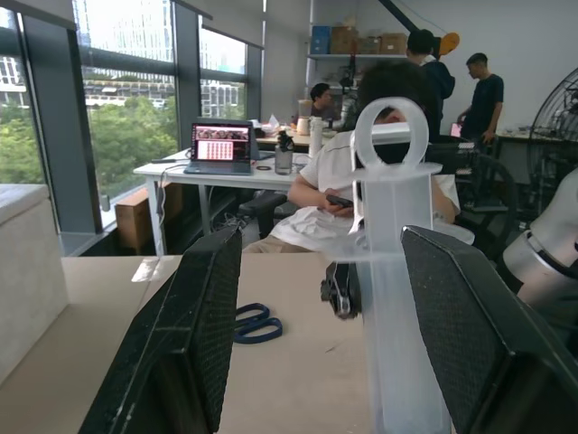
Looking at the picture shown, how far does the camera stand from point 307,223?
43.55 inches

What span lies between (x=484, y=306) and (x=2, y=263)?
1.480 ft

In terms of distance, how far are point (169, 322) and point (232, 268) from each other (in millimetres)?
26

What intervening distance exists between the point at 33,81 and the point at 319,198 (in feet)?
3.877

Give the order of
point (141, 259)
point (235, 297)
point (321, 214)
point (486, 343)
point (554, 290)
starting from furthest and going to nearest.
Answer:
1. point (321, 214)
2. point (141, 259)
3. point (554, 290)
4. point (235, 297)
5. point (486, 343)

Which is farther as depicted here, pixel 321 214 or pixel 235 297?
pixel 321 214

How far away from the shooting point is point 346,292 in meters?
0.207

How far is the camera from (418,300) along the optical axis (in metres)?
0.092

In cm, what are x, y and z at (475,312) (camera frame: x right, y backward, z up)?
(3.3, -6.3, -1.7)

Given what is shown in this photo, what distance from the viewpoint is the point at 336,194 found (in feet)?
3.446

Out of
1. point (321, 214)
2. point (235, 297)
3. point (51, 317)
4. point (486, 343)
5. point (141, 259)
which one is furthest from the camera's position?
point (321, 214)

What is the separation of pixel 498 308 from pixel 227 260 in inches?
2.17

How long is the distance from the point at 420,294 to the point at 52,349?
483mm

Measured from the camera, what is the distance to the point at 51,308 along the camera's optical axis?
463 mm

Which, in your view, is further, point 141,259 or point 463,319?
point 141,259

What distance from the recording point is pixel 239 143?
1.734 metres

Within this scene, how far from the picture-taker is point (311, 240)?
3.578 ft

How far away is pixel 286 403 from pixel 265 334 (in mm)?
104

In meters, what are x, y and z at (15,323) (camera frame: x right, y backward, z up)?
(-0.305, -0.389, -0.120)

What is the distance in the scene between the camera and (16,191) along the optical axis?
0.421m

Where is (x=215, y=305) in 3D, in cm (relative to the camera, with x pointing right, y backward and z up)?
(-1.5, -7.0, -1.8)

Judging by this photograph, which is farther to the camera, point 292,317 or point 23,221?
point 292,317

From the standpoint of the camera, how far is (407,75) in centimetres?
101.6
